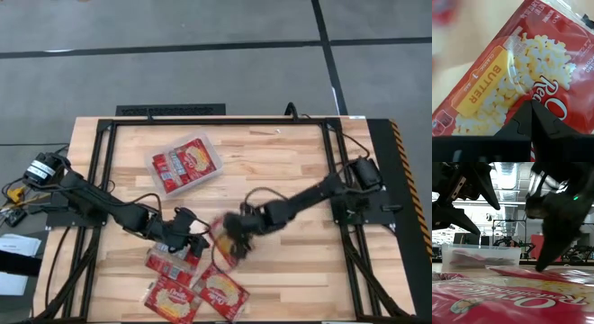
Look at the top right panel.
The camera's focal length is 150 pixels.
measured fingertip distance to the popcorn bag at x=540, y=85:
2 centimetres
